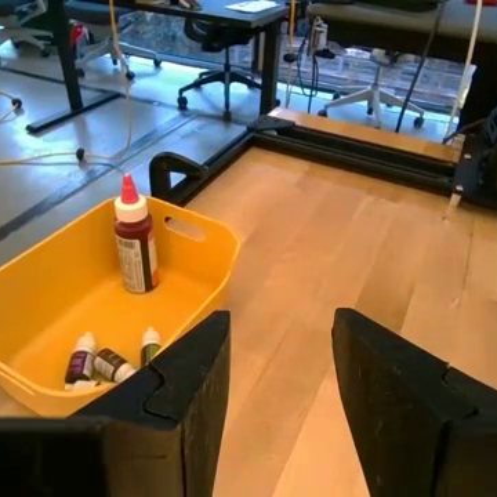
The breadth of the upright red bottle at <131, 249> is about 3.3 centimeters.
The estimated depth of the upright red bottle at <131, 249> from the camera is 40.7 centimeters.
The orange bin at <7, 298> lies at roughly 35.1 centimeters from the camera.
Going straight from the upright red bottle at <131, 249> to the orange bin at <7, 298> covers 10.9 centimeters.
